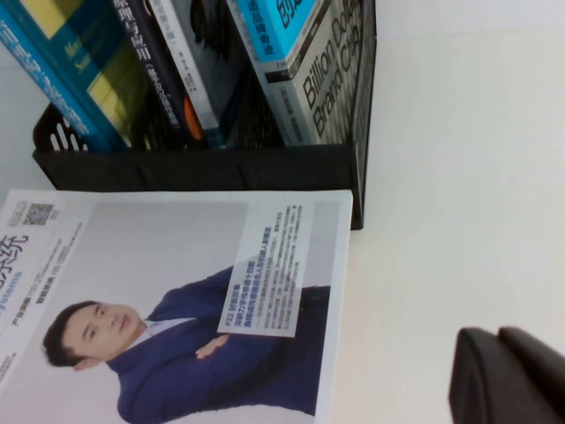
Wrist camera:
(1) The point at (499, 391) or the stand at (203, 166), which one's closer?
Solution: The point at (499, 391)
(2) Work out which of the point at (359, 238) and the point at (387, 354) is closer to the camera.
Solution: The point at (387, 354)
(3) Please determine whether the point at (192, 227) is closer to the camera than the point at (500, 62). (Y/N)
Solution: Y
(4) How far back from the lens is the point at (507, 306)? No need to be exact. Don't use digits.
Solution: Thirty-seven centimetres
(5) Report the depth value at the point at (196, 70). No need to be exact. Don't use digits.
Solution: Forty-one centimetres
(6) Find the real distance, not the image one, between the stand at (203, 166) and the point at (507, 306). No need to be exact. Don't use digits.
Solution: Twenty-four centimetres
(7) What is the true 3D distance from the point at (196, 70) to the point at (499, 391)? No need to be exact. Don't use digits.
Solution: Thirty-six centimetres
